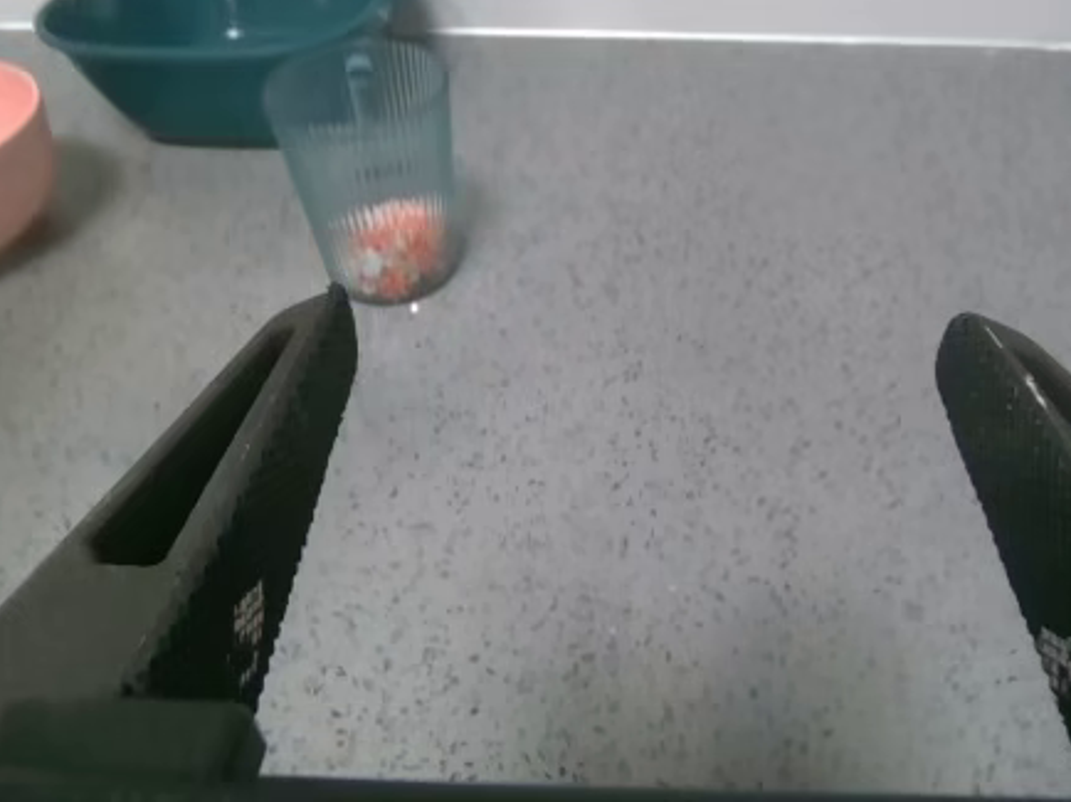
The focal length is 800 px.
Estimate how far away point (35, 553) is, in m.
0.317
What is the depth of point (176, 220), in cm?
47.0
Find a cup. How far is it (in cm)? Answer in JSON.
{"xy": [366, 169], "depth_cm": 35.2}
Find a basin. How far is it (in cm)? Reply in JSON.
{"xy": [228, 25], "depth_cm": 60.2}
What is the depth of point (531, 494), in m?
0.336
